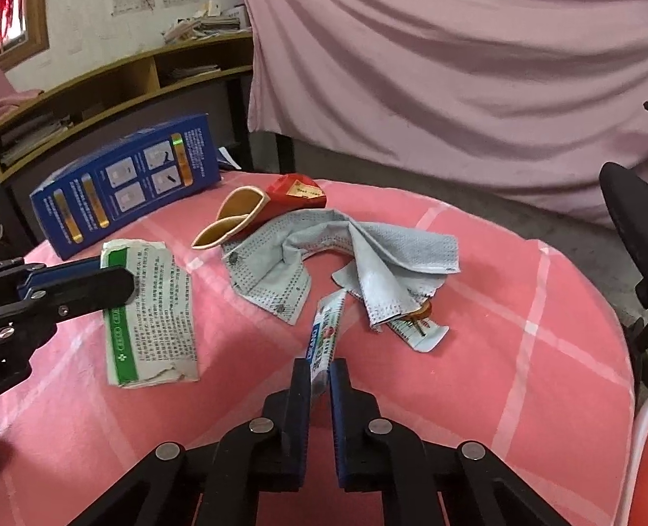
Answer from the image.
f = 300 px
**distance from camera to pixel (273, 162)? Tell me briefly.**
In camera coordinates, pixel (273, 162) has a depth of 1406 millimeters.

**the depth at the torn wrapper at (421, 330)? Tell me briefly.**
From the viewpoint of this photo, the torn wrapper at (421, 330) is 161 millimeters away.

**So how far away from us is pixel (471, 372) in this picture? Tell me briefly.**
Pixel (471, 372) has a depth from the camera of 137 millimeters.

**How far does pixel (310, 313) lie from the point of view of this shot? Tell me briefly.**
Looking through the camera, pixel (310, 313) is about 171 millimeters away.

